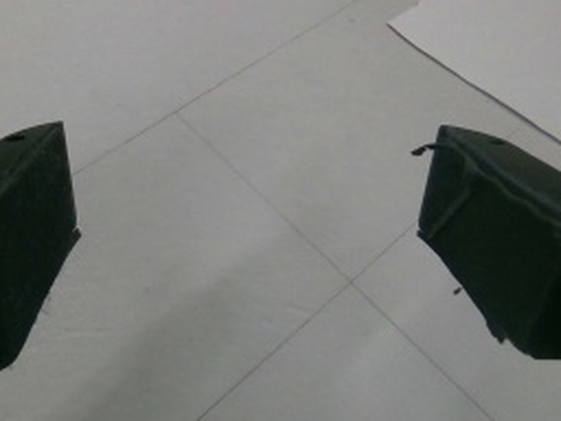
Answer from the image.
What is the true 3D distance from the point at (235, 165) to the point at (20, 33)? about 119mm
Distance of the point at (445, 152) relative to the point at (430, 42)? about 134mm
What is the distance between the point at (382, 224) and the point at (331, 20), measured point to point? about 104mm
